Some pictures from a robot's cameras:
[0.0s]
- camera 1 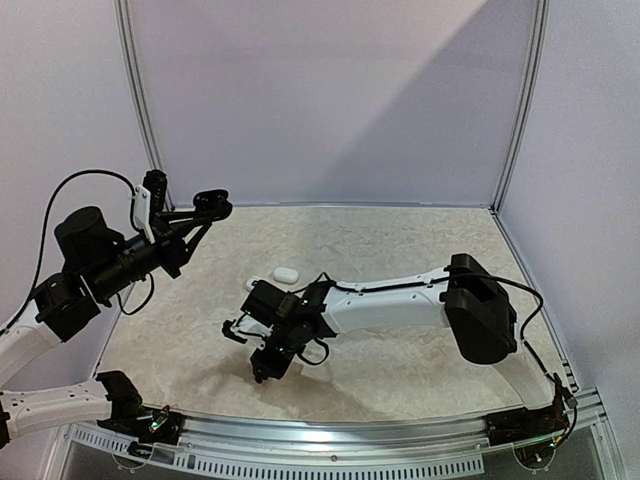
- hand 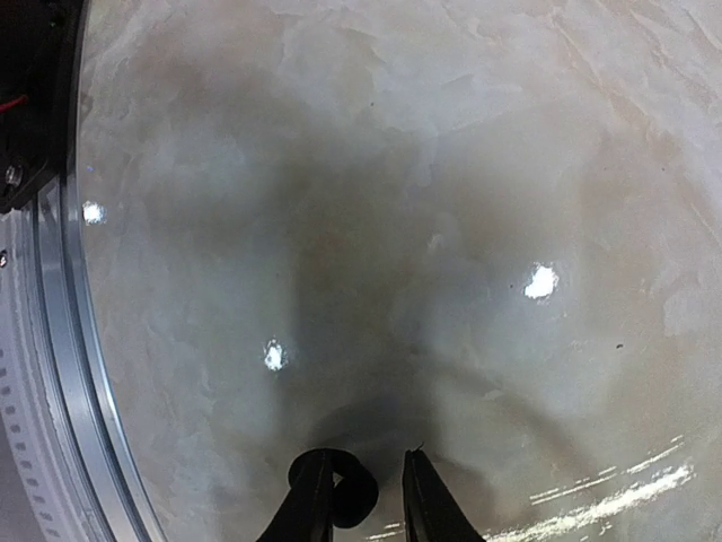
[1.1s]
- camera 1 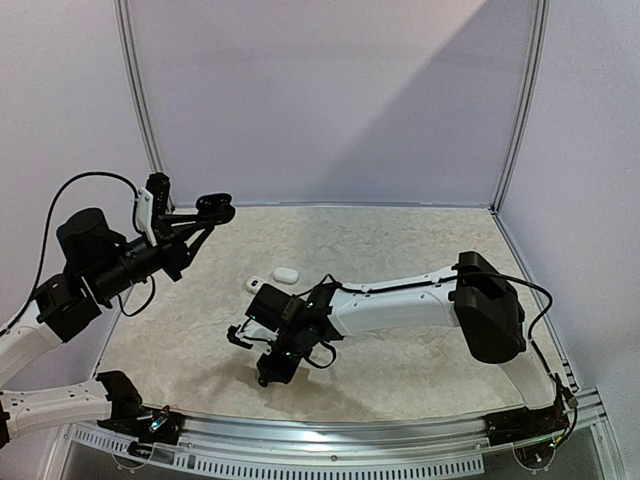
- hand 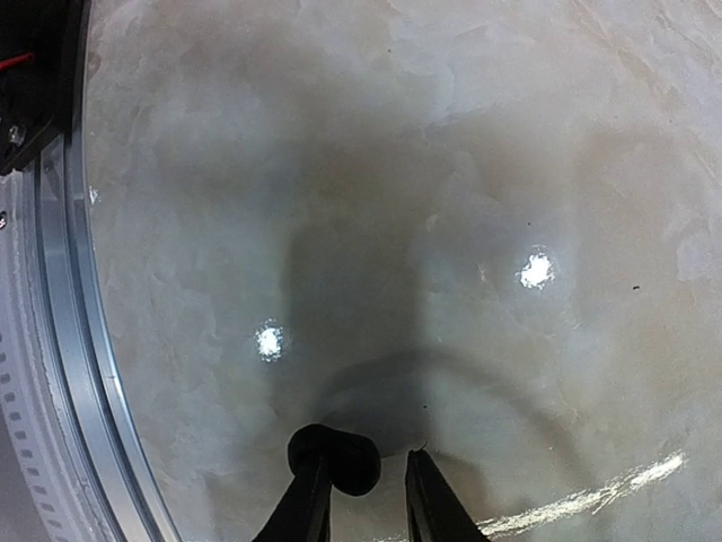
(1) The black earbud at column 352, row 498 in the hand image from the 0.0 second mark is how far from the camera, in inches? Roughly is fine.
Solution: 4 inches
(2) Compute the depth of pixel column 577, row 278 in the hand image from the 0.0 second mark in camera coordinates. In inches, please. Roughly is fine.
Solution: 4 inches
